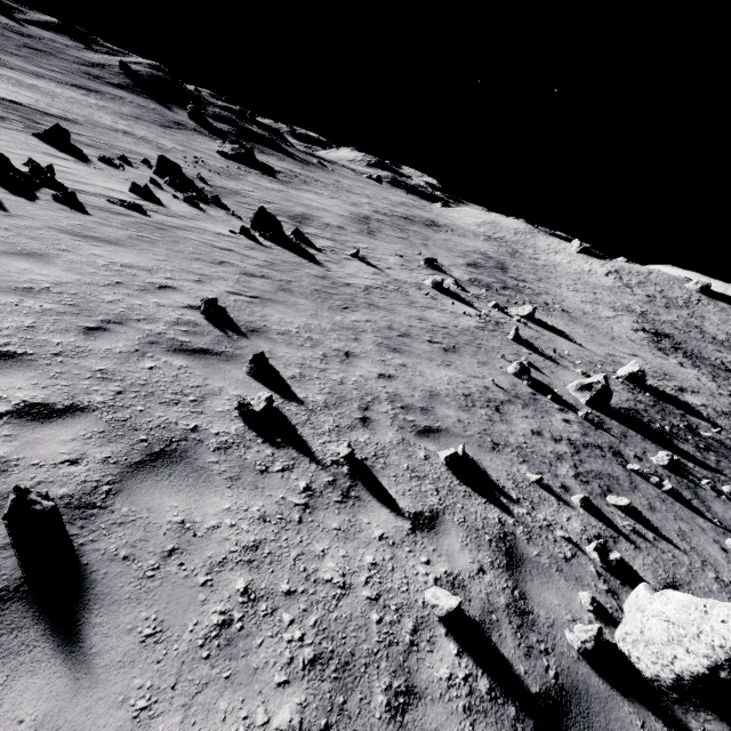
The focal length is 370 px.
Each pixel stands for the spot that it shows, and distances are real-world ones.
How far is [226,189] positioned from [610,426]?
30201 mm

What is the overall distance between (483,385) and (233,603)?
30.6ft

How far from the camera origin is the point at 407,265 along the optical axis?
2686 centimetres

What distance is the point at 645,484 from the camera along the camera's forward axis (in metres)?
9.09

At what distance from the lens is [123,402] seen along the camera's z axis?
13.2ft

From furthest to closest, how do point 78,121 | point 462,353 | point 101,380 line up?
1. point 78,121
2. point 462,353
3. point 101,380

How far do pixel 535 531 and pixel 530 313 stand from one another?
2133cm

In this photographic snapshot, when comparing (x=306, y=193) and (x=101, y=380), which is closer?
(x=101, y=380)

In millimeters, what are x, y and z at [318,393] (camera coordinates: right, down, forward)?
(-799, 472, 6160)

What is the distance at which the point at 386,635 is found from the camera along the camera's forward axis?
291 centimetres

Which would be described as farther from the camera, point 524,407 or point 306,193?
point 306,193

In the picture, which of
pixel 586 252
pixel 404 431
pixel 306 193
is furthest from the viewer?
pixel 586 252

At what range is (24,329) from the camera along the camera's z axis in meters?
4.49

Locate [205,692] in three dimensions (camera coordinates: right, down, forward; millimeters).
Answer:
(-942, 1920, 2145)

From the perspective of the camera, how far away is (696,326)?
50.1 m

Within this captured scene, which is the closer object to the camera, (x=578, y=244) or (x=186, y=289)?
(x=186, y=289)

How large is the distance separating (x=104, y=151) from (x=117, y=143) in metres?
5.84

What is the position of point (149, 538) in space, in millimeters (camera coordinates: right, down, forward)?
(-1664, 1331, 2811)

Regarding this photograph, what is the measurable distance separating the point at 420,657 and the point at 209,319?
630 centimetres

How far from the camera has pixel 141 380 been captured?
450 cm

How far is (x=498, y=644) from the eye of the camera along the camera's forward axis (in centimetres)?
326

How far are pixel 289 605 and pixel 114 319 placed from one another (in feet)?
16.4

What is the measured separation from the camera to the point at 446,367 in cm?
1089
